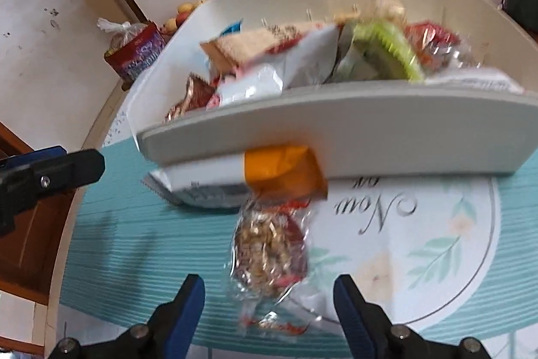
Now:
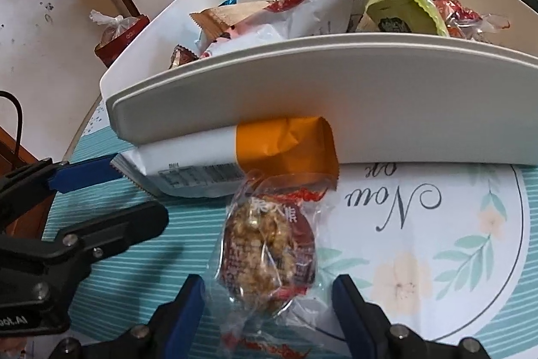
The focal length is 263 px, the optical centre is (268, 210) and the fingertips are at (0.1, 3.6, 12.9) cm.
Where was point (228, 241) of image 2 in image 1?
[238, 246]
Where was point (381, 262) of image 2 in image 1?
[362, 259]
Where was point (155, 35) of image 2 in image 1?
[168, 64]
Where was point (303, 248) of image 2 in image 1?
[295, 245]
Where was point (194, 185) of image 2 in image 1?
[211, 198]
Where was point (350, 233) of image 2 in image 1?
[337, 235]
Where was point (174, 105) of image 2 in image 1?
[192, 140]
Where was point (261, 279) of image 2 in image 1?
[265, 272]
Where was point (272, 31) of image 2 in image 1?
[270, 72]
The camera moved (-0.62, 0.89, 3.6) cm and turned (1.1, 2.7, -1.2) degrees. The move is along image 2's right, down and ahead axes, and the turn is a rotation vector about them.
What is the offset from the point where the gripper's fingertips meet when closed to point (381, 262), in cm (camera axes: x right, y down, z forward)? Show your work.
Same point in image 1: (362, 259)
Lens distortion: small
With the camera's turn undone = (362, 259) rotated by (-1.1, -2.7, 1.2) degrees = (347, 265)
Parallax in x = 347 − 381 = -34 px
Pixels from centre = 347 − 268 = 79 px
Depth = (focal length × move right − pixels from centre × move ahead) / parallax = (263 × (-0.62) − 79 × 3.6) / (-34) = (-163.06 − 284.4) / (-34) = -447.46 / (-34) = 13.2 cm
Right of the camera ≈ 6.1 cm
Down from the camera ≈ 2.8 cm
From the fingertips = (right, down, depth) − fingertips = (6.1, 2.8, 13.2) − (0.1, 3.6, 12.9) = (6.0, -0.8, 0.3) cm
Would closing now pinch that exact spot? no
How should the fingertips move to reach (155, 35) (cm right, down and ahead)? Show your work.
Same point in image 1: (168, 64)
Lens distortion: too large to triangulate
Estimated depth ≈ 16.9 cm
Right of the camera ≈ -9.5 cm
Down from the camera ≈ -14.7 cm
From the fingertips = (right, down, depth) − fingertips = (-9.5, -14.7, 16.9) − (0.1, 3.6, 12.9) = (-9.6, -18.3, 4.0) cm
Would closing now pinch that exact spot? no
